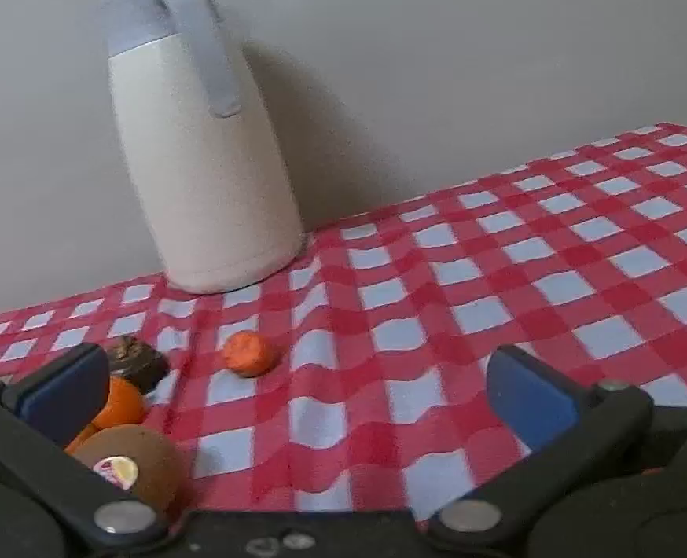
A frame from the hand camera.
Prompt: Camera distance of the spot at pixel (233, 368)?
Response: 0.334 m

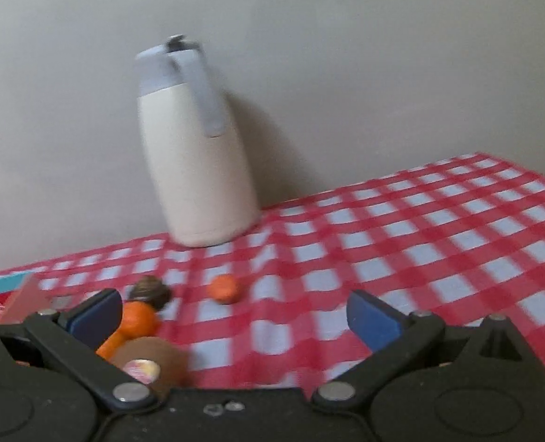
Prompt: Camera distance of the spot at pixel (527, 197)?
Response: 0.344 m

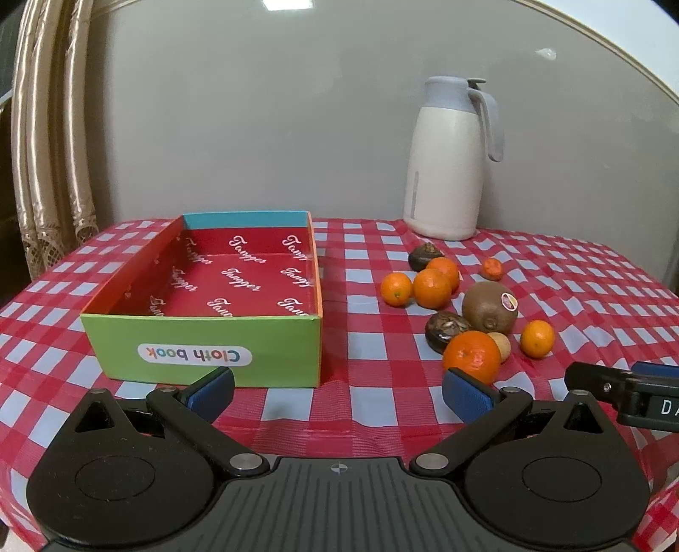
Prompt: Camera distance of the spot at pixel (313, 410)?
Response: 0.181 m

